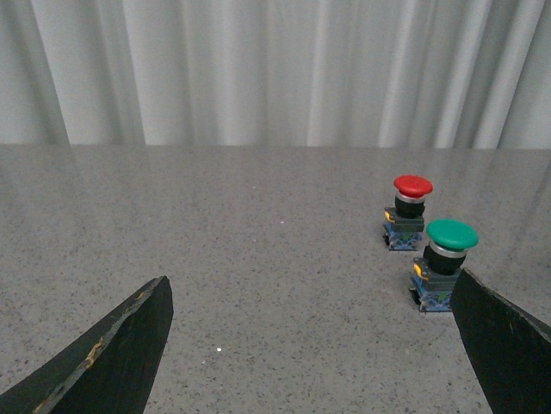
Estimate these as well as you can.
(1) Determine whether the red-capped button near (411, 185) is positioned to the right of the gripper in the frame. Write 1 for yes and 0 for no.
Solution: 1
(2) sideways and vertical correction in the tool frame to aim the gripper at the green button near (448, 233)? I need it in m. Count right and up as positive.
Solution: [0.129, -0.081]
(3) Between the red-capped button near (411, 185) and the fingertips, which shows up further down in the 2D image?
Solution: the fingertips
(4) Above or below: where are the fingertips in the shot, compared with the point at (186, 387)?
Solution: above
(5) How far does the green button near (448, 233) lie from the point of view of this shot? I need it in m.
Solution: 0.271
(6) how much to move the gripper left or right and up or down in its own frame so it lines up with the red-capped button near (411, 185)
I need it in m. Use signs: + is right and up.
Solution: [0.129, -0.080]
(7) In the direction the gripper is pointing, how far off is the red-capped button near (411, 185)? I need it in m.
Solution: 0.233
